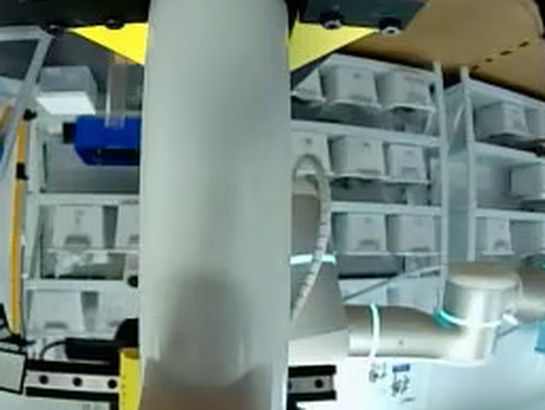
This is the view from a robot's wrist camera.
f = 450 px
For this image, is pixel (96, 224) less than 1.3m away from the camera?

nope

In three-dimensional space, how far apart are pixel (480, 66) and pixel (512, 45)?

0.40m

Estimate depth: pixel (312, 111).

2.73m

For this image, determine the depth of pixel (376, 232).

2.50m

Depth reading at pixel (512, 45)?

2.25m

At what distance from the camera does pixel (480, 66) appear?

2.65m

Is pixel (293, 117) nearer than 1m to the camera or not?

nope

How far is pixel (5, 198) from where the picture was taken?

2.32m

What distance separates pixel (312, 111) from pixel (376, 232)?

0.83m

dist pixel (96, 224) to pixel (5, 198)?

0.81m

